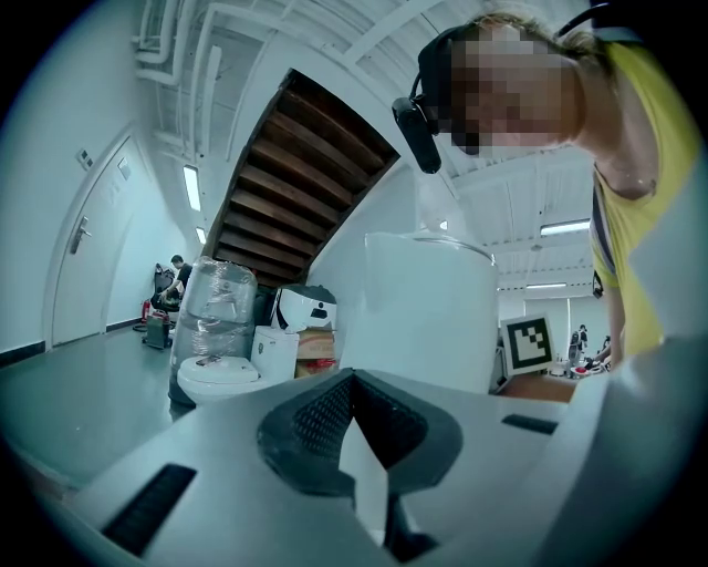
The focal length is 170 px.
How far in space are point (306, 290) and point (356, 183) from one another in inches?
49.62

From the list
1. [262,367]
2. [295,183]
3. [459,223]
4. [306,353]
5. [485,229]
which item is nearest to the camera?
[262,367]

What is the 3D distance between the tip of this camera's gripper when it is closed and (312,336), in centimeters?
113.9

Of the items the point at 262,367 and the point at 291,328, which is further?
the point at 291,328

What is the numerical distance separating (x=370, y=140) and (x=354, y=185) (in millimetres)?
504

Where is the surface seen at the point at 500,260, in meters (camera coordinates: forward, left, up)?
(2.916, -3.172, 0.503)

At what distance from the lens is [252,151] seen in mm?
1138

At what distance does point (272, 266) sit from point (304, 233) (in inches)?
29.49

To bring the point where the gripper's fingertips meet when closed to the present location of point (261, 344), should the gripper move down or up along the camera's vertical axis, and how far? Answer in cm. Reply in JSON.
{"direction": "down", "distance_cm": 34.7}

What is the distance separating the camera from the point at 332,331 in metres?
1.304

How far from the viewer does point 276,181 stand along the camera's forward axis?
1454 millimetres

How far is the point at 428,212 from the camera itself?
2037 mm

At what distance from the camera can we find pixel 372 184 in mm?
1660

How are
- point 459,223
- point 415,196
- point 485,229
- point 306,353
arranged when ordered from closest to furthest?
point 306,353 < point 415,196 < point 459,223 < point 485,229

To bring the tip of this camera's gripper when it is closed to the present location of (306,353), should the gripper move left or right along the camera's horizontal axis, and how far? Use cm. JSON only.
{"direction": "left", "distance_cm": 33.0}

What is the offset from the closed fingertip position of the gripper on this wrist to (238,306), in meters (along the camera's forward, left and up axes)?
(0.995, 0.872, -0.113)

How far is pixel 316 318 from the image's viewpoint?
4.703ft

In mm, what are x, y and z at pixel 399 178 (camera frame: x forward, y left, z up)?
(1586, -495, 1128)

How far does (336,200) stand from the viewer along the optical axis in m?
1.787

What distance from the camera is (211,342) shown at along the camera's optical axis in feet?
3.059

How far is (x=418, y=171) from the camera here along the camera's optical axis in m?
1.467

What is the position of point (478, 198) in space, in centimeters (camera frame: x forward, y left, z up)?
(181.0, -168.7, 115.5)

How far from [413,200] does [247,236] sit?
193.6cm

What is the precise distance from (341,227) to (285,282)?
4.007 ft

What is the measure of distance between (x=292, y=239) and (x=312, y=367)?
1575mm

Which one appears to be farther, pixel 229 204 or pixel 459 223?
pixel 459 223

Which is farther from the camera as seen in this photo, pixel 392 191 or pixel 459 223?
pixel 459 223
